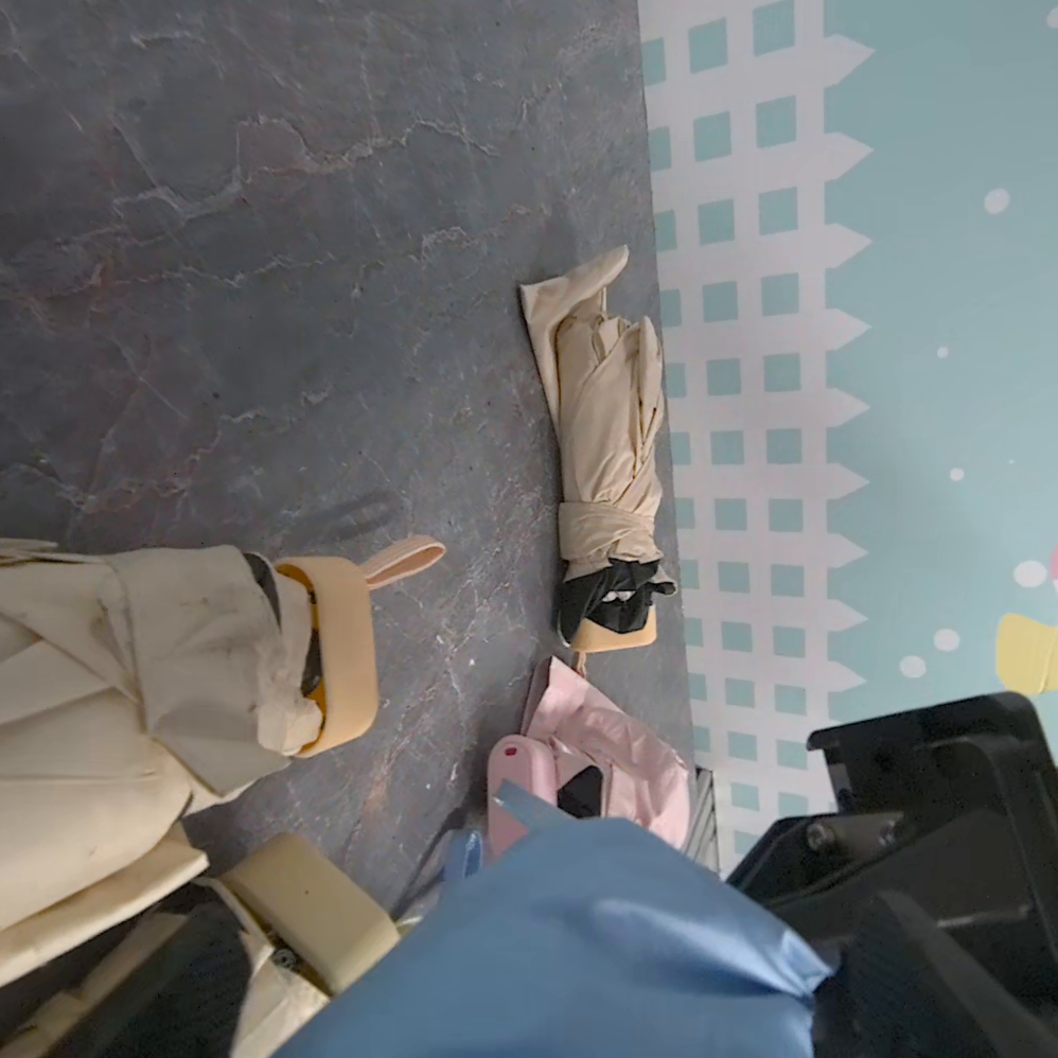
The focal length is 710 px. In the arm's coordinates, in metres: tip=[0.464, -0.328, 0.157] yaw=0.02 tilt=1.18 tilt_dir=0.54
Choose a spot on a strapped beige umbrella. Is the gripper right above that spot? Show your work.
Strapped beige umbrella: pixel (597, 355)
Spot straight below the gripper: (113, 836)
Offset right in the picture ≈ 0.272 m
Offset up in the picture ≈ 0.150 m
Picture right, in the arm's axes = (cos(yaw), sin(yaw)) = (cos(0.02), sin(0.02)) = (1.000, 0.020)
Picture up, in the arm's axes = (-sin(yaw), cos(yaw)) = (-0.020, 1.000)
Move = offset right × picture right + offset up × picture up = 0.272 × (1.000, 0.020) + 0.150 × (-0.020, 1.000) = (0.269, 0.155) m
Target = tip + move = (0.464, -0.328) + (0.269, 0.155) = (0.733, -0.173) m
Length of the move = √(0.269² + 0.155²) = 0.310 m
Lined up (within 0.02 m)? 0.310 ≥ 0.02, so no
